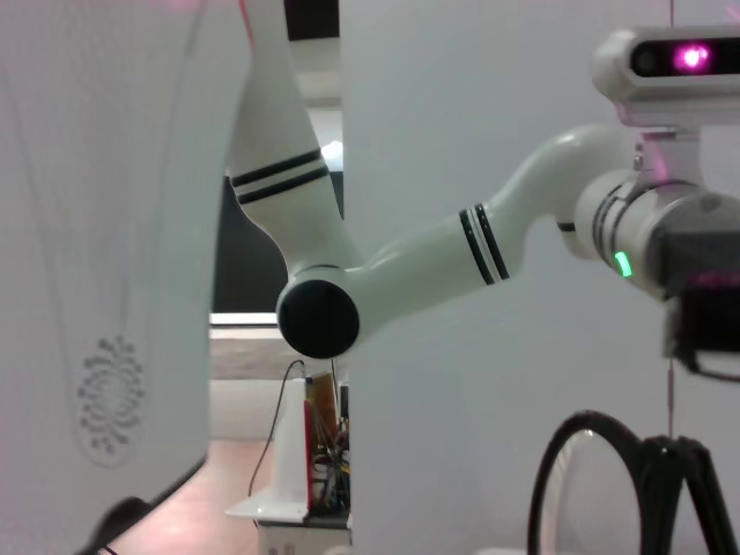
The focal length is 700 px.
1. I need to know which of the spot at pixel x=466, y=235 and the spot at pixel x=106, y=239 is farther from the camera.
The more distant is the spot at pixel x=466, y=235.
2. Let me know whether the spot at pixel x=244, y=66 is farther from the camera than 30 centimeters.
Yes.
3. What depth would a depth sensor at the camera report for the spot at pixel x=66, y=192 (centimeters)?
Its depth is about 22.8 centimeters.
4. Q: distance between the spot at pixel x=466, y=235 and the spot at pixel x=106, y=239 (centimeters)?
31.7 centimeters
